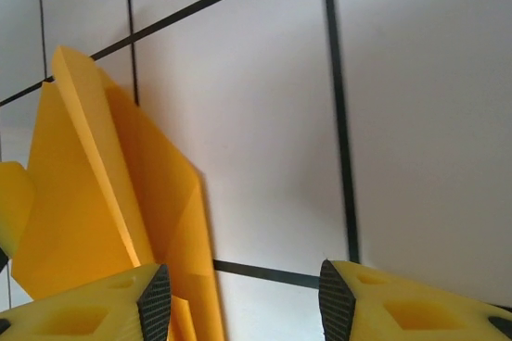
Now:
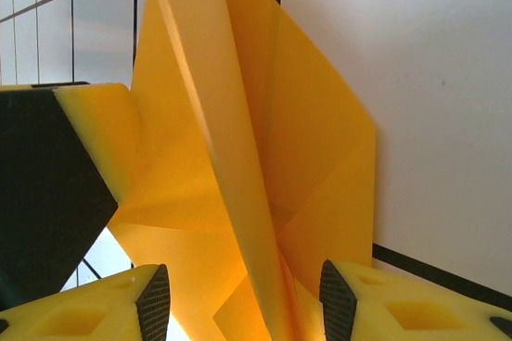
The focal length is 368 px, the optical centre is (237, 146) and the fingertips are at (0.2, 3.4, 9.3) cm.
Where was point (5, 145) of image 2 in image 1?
out of view
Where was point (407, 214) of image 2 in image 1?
[227, 234]
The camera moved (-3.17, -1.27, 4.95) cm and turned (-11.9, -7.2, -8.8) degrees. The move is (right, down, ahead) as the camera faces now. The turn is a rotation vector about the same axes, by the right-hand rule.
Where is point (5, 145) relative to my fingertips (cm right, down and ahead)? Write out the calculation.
In image 1: out of view, so can't triangulate
Depth by eye ≈ 7.8 cm
Right of the camera = (x - centre x) × depth / focal length = (5 - 237) × 7.8 / 368 = -4.9 cm
Down from the camera = (y - centre y) × depth / focal length = (145 - 146) × 7.8 / 368 = 0.0 cm
From the fingertips = (right, down, depth) - fingertips = (-4.9, 0.0, 7.8) - (0.2, 3.4, 9.3) = (-5.1, -3.4, -1.5) cm
Would closing now pinch that exact spot? no
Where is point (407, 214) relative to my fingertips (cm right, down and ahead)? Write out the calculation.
In image 1: (227, 234)
Lens distortion: small
With the camera's turn undone = (227, 234) rotated by (11.9, 7.2, 8.8) degrees = (266, 157)
Shift in x = 266 - 407 = -141 px
Pixels from centre = 266 - 237 = 29 px
Depth = (focal length × move right - pixels from centre × move ahead) / shift = (368 × (-3.17) - 29 × 4.95) / (-141) = (-1166.56 - 143.55) / (-141) = -1310.11 / (-141) = 9.3 cm
Right of the camera = (x - centre x) × depth / focal length = (407 - 237) × 9.3 / 368 = 4.3 cm
Down from the camera = (y - centre y) × depth / focal length = (214 - 146) × 9.3 / 368 = 1.7 cm
From the fingertips = (right, down, depth) - fingertips = (4.3, 1.7, 9.3) - (0.2, 3.4, 9.3) = (4.1, -1.7, 0.0) cm
Would closing now pinch that exact spot? maybe
